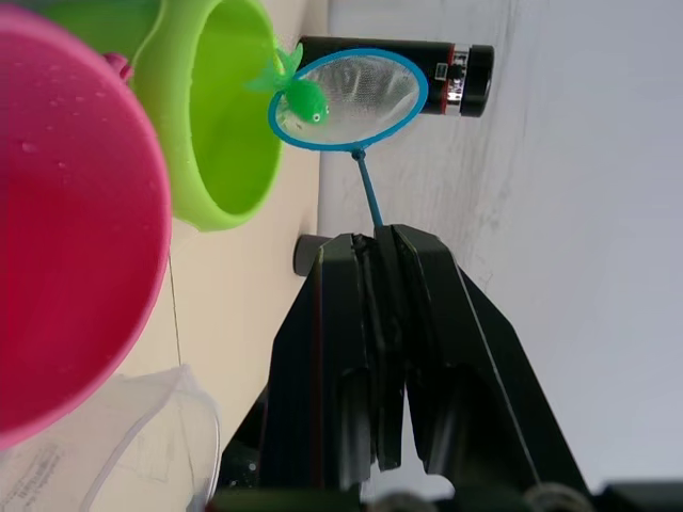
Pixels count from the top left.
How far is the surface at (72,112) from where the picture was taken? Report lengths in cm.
Approx. 12.7 centimetres
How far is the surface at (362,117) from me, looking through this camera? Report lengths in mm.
Approx. 197 millimetres
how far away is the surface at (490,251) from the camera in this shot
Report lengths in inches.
Approx. 27.5 inches
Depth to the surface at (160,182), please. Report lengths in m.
Approx. 0.147 metres
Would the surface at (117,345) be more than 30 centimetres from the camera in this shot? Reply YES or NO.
NO
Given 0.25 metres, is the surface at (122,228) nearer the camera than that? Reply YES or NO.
YES
